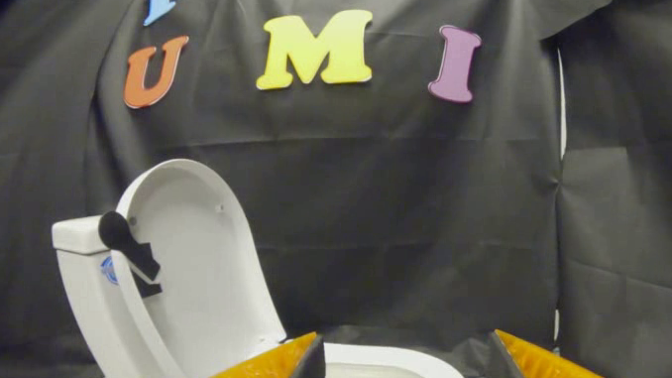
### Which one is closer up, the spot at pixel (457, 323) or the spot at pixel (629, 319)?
the spot at pixel (629, 319)

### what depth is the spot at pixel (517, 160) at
86.2 centimeters

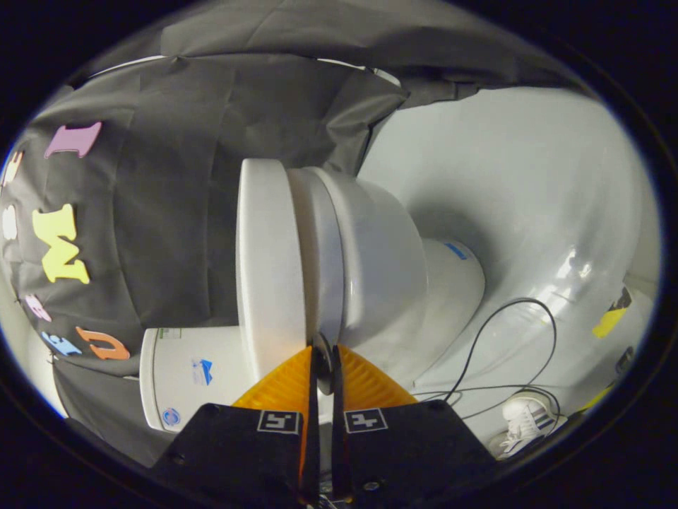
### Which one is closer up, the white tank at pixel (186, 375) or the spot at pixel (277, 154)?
the white tank at pixel (186, 375)

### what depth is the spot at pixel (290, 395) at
8.4 centimeters

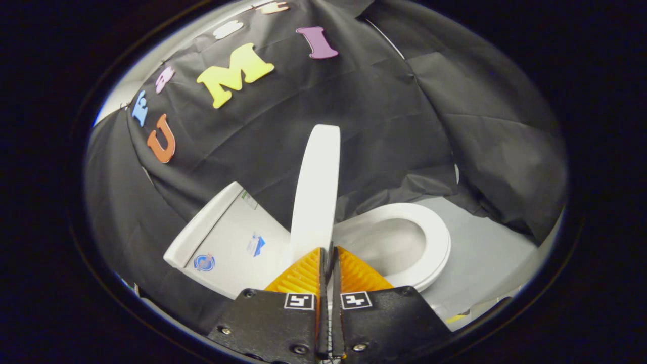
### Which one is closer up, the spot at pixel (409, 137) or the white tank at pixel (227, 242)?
the white tank at pixel (227, 242)

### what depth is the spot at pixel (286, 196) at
101.3 centimeters

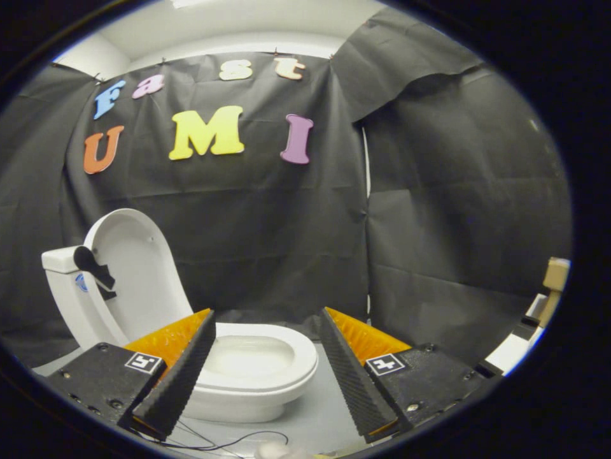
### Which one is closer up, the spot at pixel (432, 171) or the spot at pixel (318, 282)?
the spot at pixel (432, 171)

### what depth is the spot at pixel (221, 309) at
102.3 centimeters

